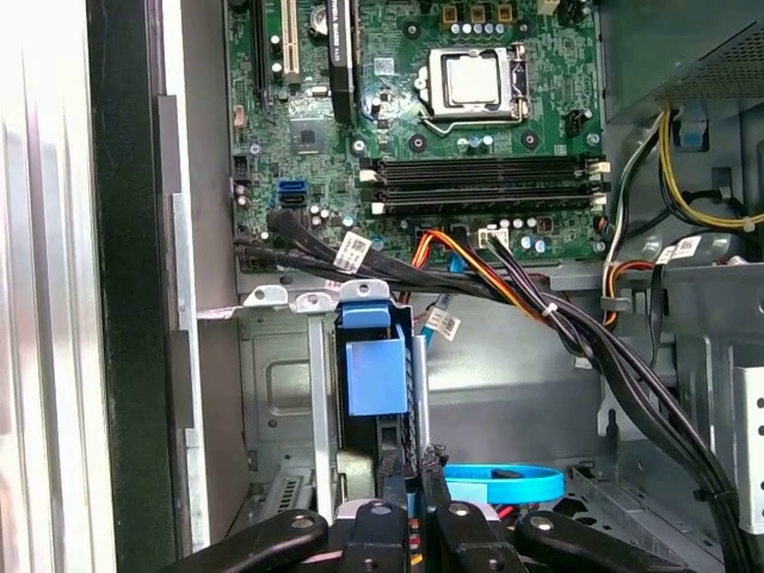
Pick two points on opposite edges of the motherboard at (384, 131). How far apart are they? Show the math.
True span ≈ 24.4 cm
Opposite edges: (232, 131), (599, 131)
Span in the image = 599 - 232 = 367 px
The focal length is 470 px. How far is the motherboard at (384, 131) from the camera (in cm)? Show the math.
Distance from the camera = focal length * true span / span in the image = 470 * 24.4 / 367 = 31.2 cm
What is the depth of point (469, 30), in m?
0.305
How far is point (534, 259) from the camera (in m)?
0.319
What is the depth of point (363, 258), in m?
0.237
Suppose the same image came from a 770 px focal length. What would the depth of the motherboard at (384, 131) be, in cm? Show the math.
Distance from the camera = focal length * true span / span in the image = 770 * 24.4 / 367 = 51.2 cm
